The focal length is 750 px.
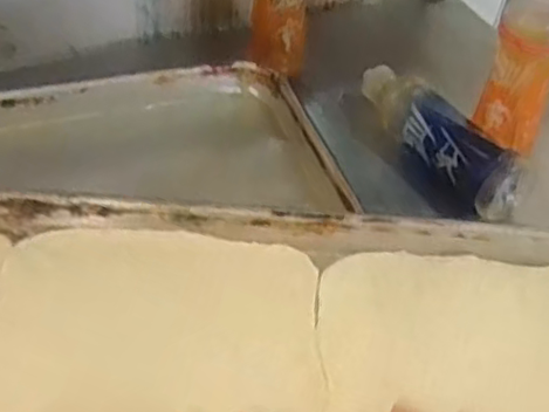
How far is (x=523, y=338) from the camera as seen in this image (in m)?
0.43

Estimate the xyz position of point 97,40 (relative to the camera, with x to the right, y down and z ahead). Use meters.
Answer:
(-0.223, -0.209, 0.953)

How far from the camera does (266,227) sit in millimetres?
470

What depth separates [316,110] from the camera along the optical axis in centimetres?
88.0

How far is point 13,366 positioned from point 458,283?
0.26m

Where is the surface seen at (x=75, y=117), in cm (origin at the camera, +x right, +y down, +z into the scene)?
(-15.9, -7.1, 60.4)

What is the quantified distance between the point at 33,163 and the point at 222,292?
0.23 m

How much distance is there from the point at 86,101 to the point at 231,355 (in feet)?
0.91

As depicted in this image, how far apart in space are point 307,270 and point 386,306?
53mm

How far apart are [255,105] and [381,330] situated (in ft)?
0.87

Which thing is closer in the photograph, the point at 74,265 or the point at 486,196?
the point at 74,265

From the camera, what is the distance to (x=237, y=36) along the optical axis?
3.368 ft

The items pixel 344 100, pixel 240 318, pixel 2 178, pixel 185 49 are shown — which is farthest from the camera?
pixel 185 49

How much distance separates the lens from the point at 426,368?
41.1 centimetres

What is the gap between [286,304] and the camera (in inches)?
17.68

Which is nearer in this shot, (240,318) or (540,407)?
(540,407)

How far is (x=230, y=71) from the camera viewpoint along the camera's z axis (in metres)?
0.63

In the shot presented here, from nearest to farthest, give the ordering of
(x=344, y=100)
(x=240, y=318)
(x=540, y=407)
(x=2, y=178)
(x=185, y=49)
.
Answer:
(x=540, y=407)
(x=240, y=318)
(x=2, y=178)
(x=344, y=100)
(x=185, y=49)

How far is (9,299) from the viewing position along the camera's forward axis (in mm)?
438

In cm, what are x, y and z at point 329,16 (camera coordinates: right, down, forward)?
(7.8, -26.9, 107.2)

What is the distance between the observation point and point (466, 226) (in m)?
0.47

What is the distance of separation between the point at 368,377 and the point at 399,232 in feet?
0.34

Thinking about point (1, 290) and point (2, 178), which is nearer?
point (1, 290)
